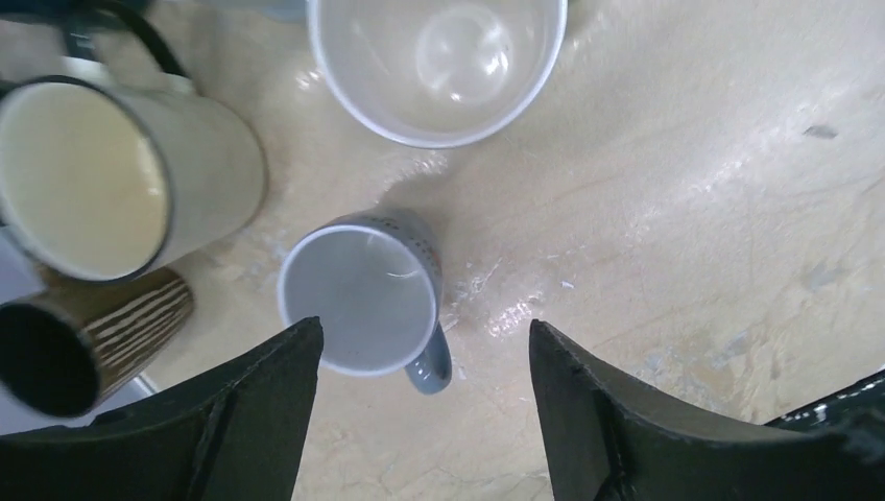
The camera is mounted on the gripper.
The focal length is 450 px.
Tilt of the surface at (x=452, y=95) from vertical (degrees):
90°
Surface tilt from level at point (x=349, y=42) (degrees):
77°
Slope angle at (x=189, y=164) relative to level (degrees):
86°
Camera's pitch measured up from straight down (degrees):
18°
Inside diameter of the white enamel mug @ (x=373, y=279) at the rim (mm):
63 mm
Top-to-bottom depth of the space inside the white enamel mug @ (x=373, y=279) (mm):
88 mm
